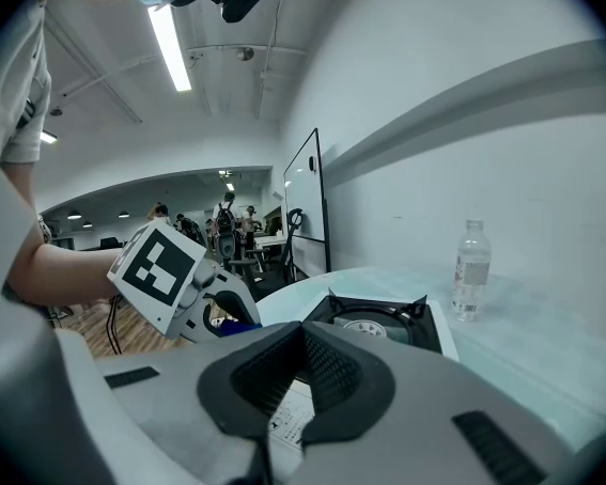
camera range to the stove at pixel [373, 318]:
24.6 centimeters.
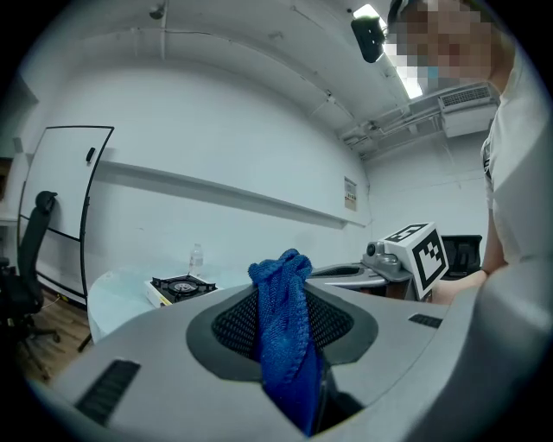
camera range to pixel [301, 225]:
166.8 centimeters.
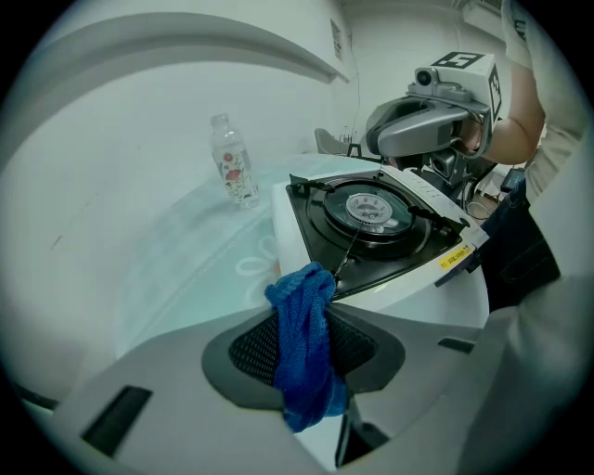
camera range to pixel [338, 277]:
12.4 centimeters.
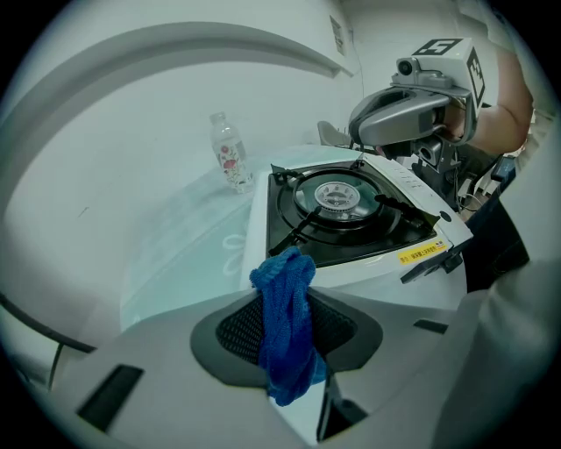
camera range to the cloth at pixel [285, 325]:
7.7 centimeters.
